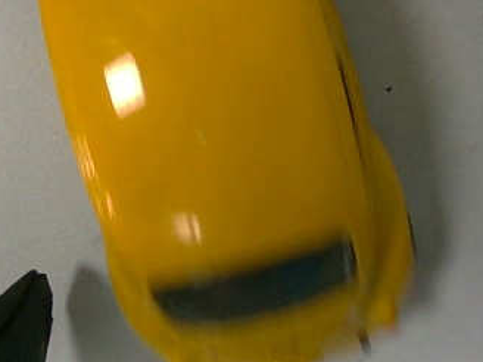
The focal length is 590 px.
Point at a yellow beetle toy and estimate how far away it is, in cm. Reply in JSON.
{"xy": [187, 68], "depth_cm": 7.2}
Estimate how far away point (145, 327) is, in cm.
8.3
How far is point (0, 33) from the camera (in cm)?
10.3
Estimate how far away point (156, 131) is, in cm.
7.3
